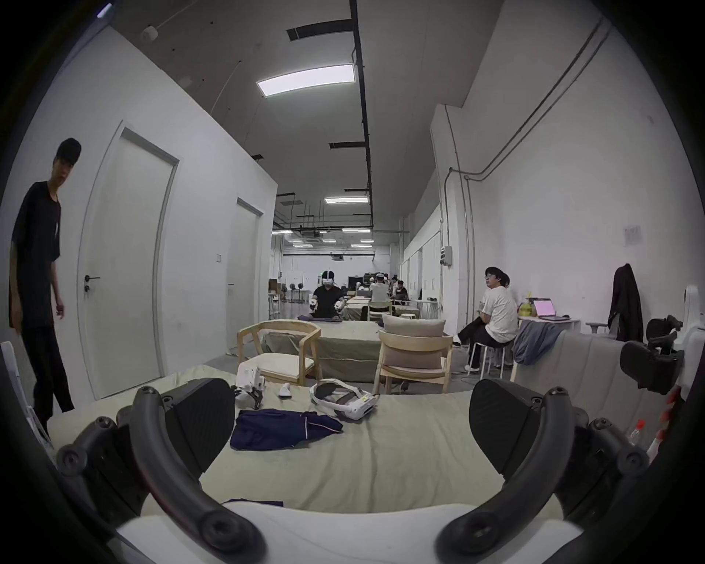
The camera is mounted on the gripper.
Judging by depth only, is point (446, 336) nearer to the viewer than point (311, 354)?
1. No
2. Yes
2. Yes
Tell me how far into the scene point (392, 129) sits, measured from the camera.
1. 22ft
2. 15ft
2. 15ft
ok so point (271, 194) and point (421, 327), which one is further away from the camera in this shot
1. point (421, 327)
2. point (271, 194)
2. point (271, 194)
Determine whether point (177, 299) is located at a distance greater than 4.1ft from the camera.
1. No
2. Yes
2. Yes
